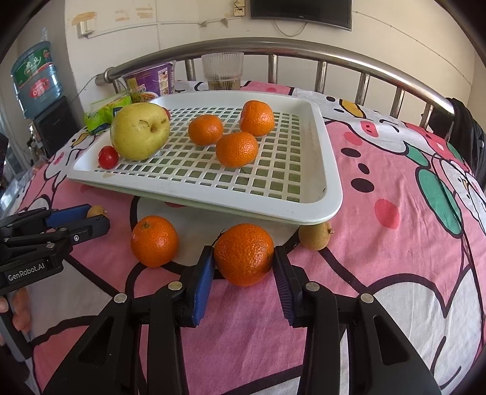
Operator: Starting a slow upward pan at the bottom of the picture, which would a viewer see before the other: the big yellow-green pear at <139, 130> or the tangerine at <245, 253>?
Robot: the tangerine
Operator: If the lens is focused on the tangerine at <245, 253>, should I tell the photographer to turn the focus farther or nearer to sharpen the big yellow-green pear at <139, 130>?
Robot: farther
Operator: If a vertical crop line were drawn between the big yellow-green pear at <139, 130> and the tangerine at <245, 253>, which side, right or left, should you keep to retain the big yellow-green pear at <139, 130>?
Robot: left
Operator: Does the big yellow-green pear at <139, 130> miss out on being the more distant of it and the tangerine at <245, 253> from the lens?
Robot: no
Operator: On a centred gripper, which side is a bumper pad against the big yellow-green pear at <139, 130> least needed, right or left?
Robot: right
